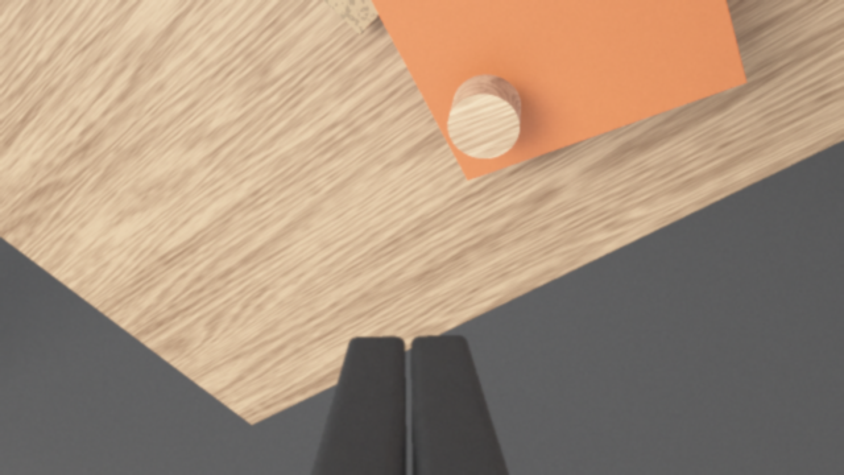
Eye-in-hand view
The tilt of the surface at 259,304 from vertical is 90 degrees.
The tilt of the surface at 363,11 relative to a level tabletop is 0 degrees.
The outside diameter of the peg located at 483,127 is 3.7 centimeters.
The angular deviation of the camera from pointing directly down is 38 degrees.
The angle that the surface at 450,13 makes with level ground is 0 degrees.
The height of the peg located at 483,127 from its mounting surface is 2.3 centimeters.
